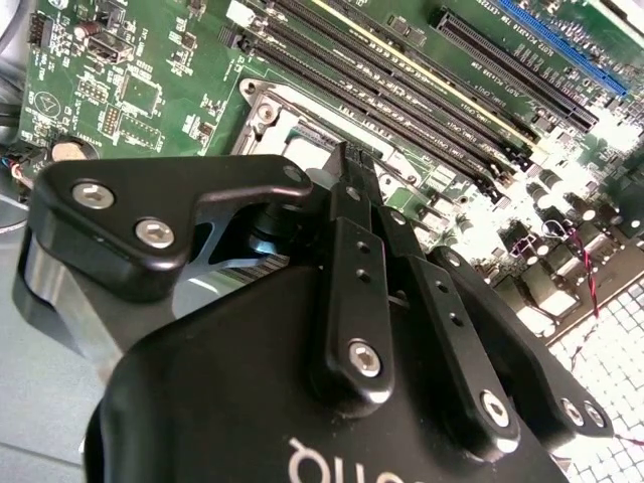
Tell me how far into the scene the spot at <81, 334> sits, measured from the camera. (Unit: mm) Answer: 73 mm
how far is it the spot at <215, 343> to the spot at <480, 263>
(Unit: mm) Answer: 215 mm
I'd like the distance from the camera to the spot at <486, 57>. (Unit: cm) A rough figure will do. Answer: 18 cm
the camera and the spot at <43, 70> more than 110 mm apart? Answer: yep
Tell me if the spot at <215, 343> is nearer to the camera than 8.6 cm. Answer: yep
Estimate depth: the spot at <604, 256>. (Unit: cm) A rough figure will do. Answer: 22 cm
